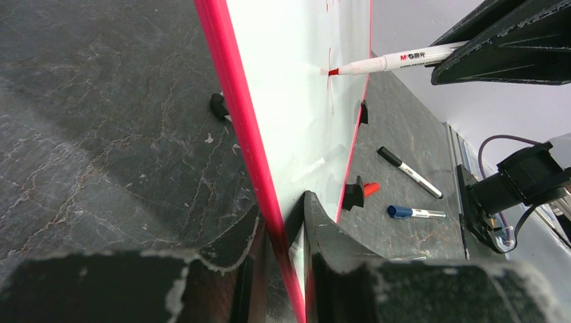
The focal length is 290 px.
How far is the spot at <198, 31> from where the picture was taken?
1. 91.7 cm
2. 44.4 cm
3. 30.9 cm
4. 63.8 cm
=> 3.
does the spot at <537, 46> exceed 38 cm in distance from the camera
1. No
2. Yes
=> 1.
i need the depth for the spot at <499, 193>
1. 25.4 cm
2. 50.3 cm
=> 2.
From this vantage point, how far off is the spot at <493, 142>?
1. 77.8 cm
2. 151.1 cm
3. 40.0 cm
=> 1.
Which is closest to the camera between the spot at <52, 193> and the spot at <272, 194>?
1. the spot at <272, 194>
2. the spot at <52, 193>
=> 1.
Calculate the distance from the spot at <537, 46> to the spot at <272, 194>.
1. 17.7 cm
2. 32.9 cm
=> 1.
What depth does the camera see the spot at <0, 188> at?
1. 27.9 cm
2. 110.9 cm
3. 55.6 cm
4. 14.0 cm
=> 4.
